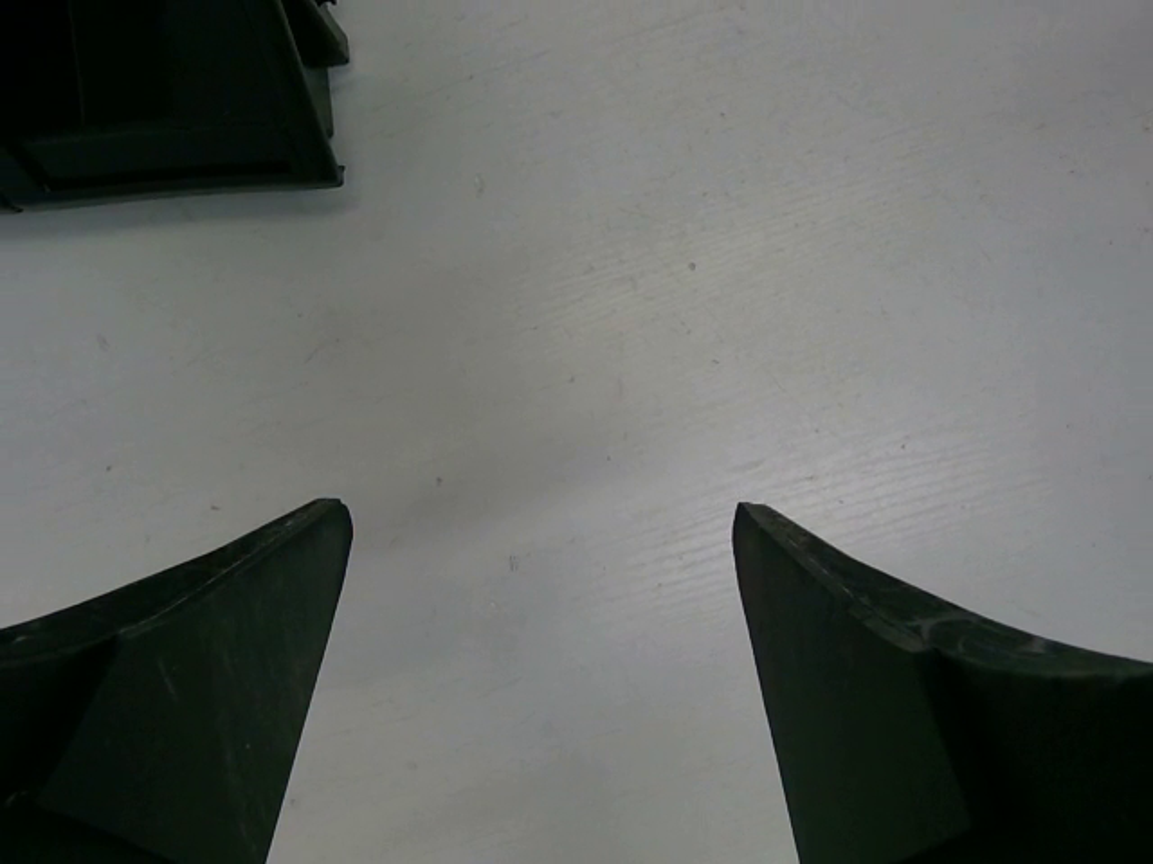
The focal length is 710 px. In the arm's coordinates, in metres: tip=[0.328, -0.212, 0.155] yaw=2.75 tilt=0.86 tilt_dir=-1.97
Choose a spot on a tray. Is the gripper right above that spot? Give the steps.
Tray: pixel (182, 90)
Spot straight below the gripper: (553, 470)
Offset right in the picture: about -0.145 m
Offset up in the picture: about 0.151 m
Picture right, in the arm's axes = (cos(yaw), sin(yaw)) = (cos(2.75), sin(2.75)) = (-0.924, 0.382)
Picture up, in the arm's axes = (-sin(yaw), cos(yaw)) = (-0.382, -0.924)
Move = offset right * picture right + offset up * picture up = -0.145 * (-0.924, 0.382) + 0.151 * (-0.382, -0.924) = (0.076, -0.195) m
Target = tip + move = (0.328, -0.212) + (0.076, -0.195) = (0.404, -0.407) m
Length of the move = sqrt(0.076^2 + (-0.195)^2) = 0.209 m
Lined up (within 0.02 m)? 0.209 >= 0.02, so no
